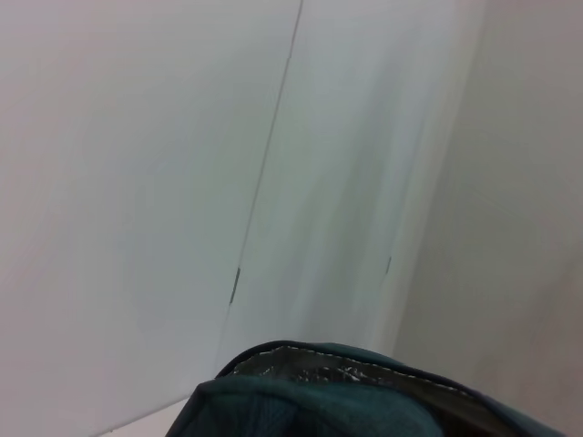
**Question:** Q: distance between the point at (77, 99) and the point at (432, 15) (centimeters)? Digits only.
**Answer:** 84.8

**Question:** what's the real distance the point at (108, 370) to the point at (22, 307)
(Unit: centimeters) Digits only.
**Answer:** 12.3

**Question:** Out of the point at (22, 307) and the point at (469, 116), which is closer in?
**Answer:** point at (22, 307)

**Question:** The point at (77, 99) and the point at (169, 117): how much farther off is the second one (centimeters)? Digits only.
**Answer:** 8.6

**Question:** Quick check: how far is the point at (469, 116) from the point at (474, 167) (centimeters)? Digits only.
**Answer:** 14.0

**Question:** Which one is less deep in the scene, the point at (474, 167) or the point at (108, 370)?
**Answer:** point at (108, 370)

**Question:** What's the depth of the point at (432, 15) in this frame (centimeters)? Digits only.
**Answer:** 104.9

